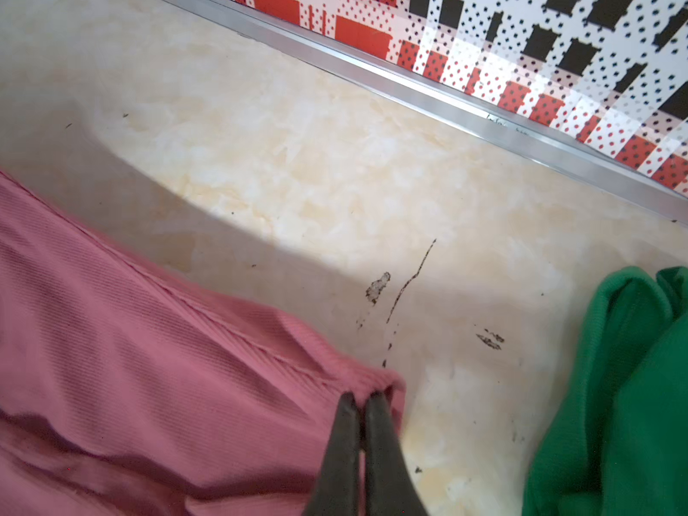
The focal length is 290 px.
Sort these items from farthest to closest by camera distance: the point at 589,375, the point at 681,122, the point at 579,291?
the point at 681,122, the point at 579,291, the point at 589,375

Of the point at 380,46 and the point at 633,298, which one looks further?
the point at 380,46

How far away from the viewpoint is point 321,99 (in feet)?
0.846

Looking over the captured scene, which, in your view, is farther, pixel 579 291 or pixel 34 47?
pixel 34 47

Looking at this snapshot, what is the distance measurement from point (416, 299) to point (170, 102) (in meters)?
0.269

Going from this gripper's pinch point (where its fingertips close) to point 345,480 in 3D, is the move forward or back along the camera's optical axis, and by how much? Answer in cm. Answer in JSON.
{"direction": "back", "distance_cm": 3.3}

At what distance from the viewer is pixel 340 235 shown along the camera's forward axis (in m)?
0.208

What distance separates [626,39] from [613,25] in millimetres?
13

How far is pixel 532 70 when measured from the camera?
24.2cm

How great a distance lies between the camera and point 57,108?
0.274 meters

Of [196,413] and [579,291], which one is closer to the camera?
[196,413]

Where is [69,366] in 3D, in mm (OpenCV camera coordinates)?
(-151, 56, 171)

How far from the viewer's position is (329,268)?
20.0 centimetres

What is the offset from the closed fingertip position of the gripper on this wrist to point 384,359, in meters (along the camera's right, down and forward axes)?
(0.020, 0.009, 0.080)

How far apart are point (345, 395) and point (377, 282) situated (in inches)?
4.22

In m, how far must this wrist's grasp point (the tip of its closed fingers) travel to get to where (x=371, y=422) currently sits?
0.019

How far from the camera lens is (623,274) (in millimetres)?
153

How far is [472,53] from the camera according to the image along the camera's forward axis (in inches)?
10.20

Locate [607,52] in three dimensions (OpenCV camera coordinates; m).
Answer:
(0.198, -0.145, 0.202)

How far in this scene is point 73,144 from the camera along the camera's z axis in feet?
0.840

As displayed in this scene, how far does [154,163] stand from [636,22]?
36.6cm

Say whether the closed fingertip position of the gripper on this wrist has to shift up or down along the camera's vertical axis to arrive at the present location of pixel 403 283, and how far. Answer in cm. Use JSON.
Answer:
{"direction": "up", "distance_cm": 3.3}

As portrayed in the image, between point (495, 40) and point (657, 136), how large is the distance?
0.151m

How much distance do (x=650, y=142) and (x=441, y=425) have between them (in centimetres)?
27.0

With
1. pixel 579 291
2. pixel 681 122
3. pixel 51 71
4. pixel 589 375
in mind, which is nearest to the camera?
pixel 589 375

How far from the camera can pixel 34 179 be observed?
0.804 ft

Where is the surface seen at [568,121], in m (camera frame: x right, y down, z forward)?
(0.201, -0.115, 0.244)
